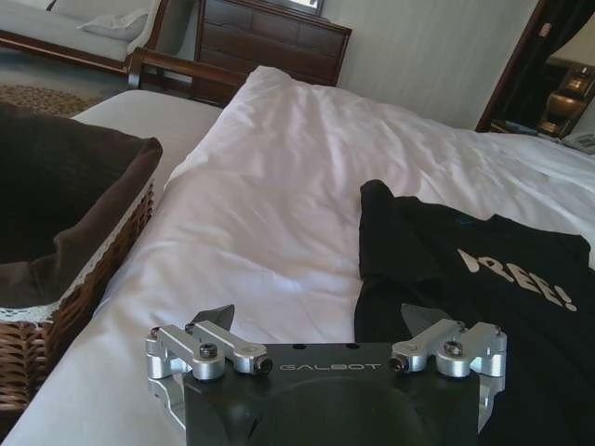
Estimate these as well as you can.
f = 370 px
Give me the range from the camera to the spot at (543, 226). Use meters.
0.734
Give me the range from the camera to the shirt at (483, 308). Use meters.
0.415
Give me the range from the camera to the spot at (83, 419). Use meters.
0.197
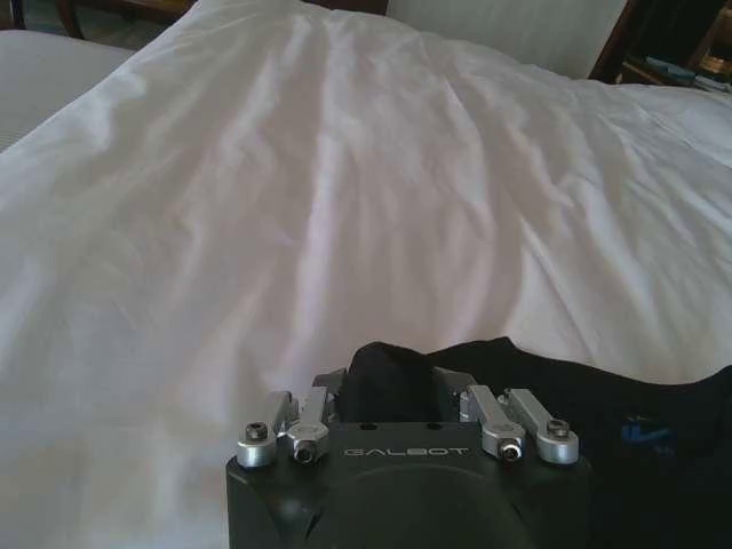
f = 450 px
Give me the range from the camera to the spot at (617, 33). Use meters.
2.751
Give me the range from the camera to the spot at (23, 46). Use meters.
0.913
Give me the range from the camera to the shirt at (549, 390). Use meters.
0.294
